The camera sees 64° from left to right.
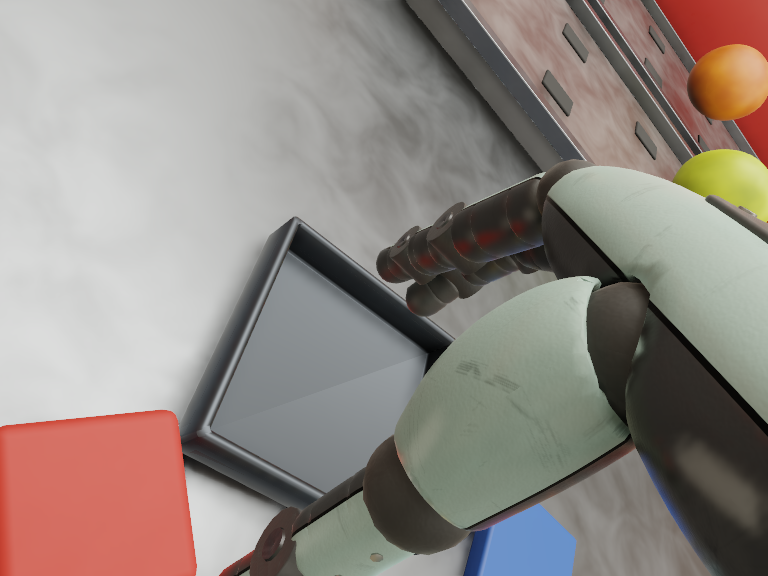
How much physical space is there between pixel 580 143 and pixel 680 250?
68.7 cm

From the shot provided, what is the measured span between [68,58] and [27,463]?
234 mm

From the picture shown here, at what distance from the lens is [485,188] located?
601mm

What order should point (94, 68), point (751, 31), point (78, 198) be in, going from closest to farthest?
point (78, 198), point (94, 68), point (751, 31)

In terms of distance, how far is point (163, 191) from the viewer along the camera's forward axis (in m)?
0.35

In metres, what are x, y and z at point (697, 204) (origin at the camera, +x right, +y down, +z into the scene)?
(0.043, -0.012, 0.085)

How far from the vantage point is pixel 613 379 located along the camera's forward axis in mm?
74

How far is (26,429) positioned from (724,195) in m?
0.71

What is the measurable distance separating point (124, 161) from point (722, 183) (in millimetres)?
628

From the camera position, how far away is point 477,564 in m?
0.40

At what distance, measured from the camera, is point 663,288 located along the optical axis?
2.85 inches

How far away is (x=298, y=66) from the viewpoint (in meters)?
0.48

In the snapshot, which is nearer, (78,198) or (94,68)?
(78,198)

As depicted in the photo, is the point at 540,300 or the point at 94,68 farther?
the point at 94,68

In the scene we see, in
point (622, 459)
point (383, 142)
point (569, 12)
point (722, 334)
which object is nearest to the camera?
point (722, 334)

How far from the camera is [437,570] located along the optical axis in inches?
15.22

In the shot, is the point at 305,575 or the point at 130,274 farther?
the point at 130,274

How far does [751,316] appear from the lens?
0.06 metres

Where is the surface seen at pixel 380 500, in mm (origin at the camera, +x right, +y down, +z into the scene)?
(-1, 31, 91)

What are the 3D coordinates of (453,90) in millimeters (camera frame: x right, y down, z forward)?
(71, -201, 630)

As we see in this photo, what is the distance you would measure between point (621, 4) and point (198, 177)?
985mm

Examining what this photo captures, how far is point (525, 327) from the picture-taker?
0.08 metres

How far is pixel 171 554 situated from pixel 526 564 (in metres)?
0.27
